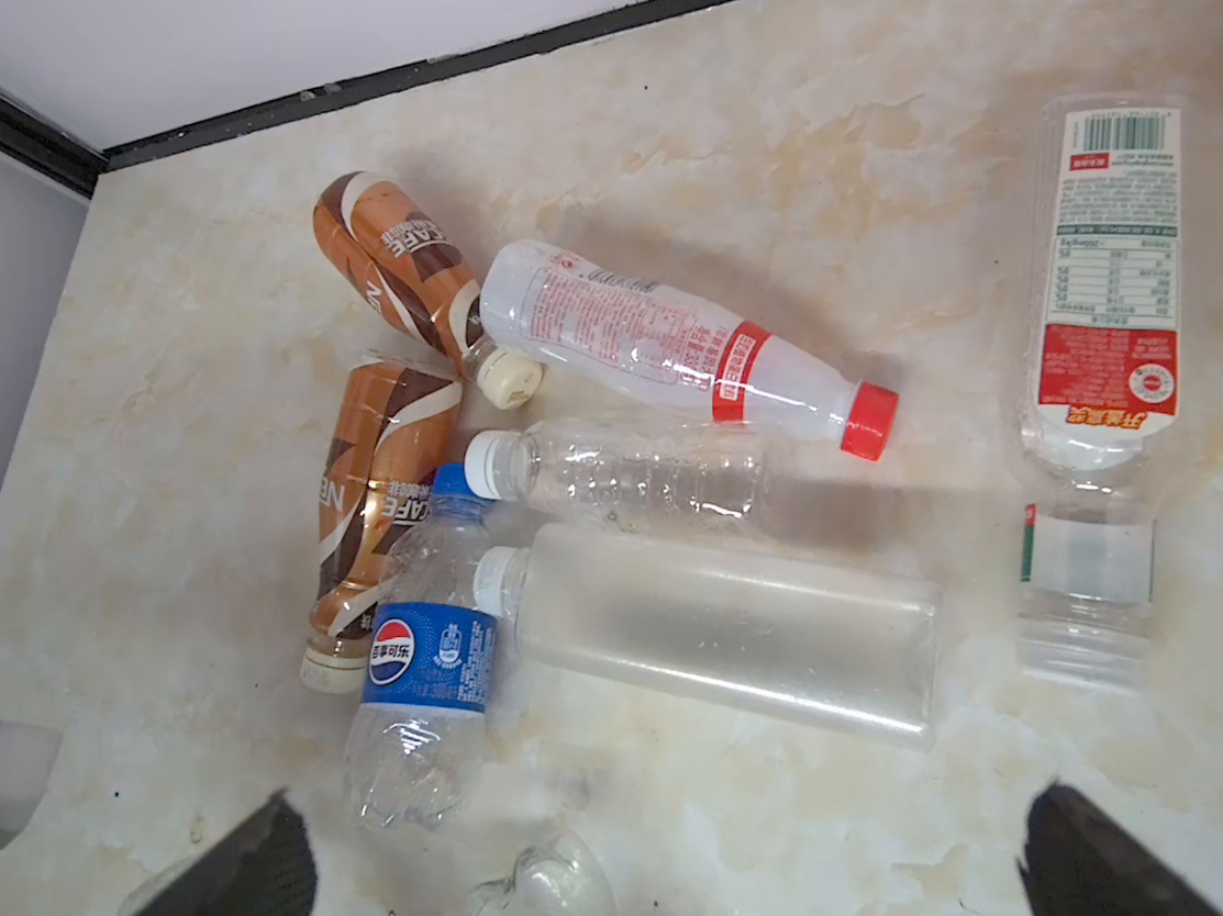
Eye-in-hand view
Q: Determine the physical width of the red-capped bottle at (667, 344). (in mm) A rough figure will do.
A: 48
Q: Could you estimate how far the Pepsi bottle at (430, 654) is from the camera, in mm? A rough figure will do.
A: 332
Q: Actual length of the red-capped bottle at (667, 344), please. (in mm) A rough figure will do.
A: 202
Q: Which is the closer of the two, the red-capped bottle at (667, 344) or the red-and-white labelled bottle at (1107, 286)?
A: red-and-white labelled bottle
